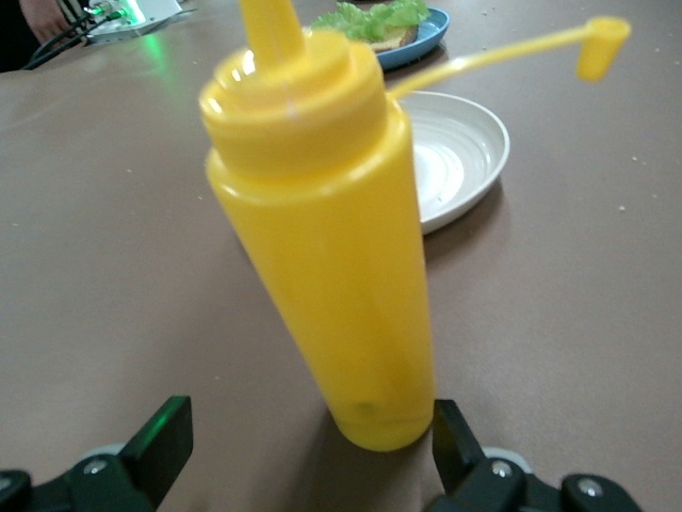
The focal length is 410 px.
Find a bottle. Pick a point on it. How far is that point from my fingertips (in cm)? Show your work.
Where the fingertips would meet: pixel (316, 408), depth ≈ 16.4 cm
Bottle: pixel (311, 168), depth ≈ 7.7 cm
Ahead = object depth - fingertip depth = 7.7 - 16.4 = -8.7 cm
Right of the fingertips ≈ 0.5 cm
Down from the fingertips ≈ -7.6 cm
Straight-line distance = √(ahead² + right² + down²) = √((-8.7)² + 0.5² + (-7.6)²) = 11.6 cm
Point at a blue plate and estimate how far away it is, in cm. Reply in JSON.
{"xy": [406, 52], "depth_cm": 45.5}
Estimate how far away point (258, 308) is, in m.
0.24
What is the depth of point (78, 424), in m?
0.21
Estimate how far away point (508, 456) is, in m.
0.15
